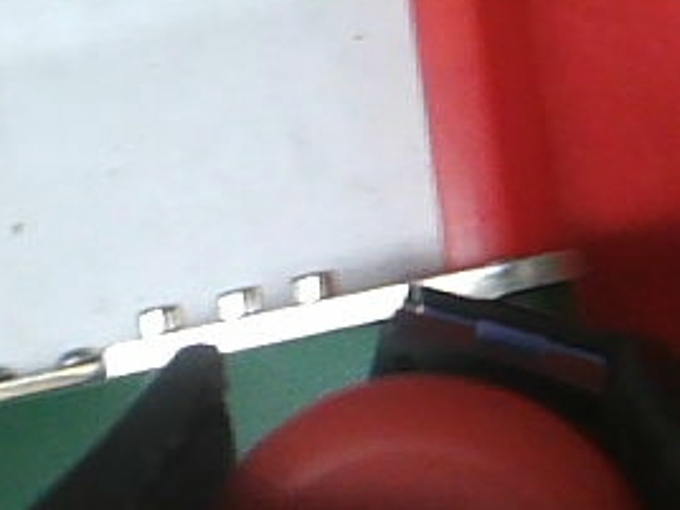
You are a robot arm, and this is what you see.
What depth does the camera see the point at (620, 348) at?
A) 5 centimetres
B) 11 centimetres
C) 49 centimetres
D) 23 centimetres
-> B) 11 centimetres
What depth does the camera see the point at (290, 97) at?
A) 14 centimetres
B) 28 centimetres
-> B) 28 centimetres
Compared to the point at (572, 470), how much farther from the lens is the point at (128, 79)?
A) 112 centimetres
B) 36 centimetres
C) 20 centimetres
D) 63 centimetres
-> C) 20 centimetres
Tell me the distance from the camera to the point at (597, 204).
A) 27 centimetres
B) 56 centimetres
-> A) 27 centimetres
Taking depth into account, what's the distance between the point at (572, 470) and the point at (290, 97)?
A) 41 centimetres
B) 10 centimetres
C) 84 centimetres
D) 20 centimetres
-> D) 20 centimetres
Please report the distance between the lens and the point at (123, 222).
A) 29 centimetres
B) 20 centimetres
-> A) 29 centimetres
